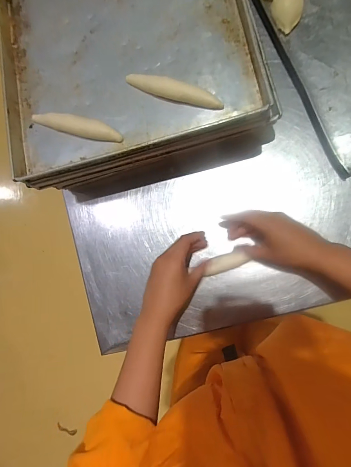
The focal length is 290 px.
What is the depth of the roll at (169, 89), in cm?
42.6
